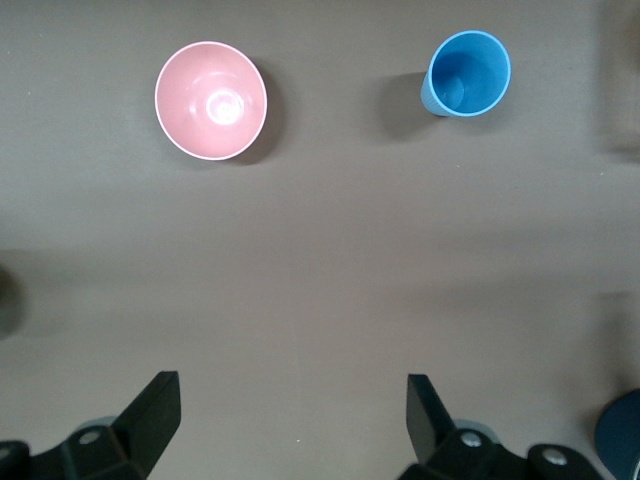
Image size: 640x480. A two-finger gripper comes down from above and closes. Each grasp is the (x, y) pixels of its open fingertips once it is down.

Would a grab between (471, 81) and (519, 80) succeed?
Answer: Yes

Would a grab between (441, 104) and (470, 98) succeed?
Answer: No

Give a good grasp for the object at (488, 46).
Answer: [[412, 97], [441, 89]]

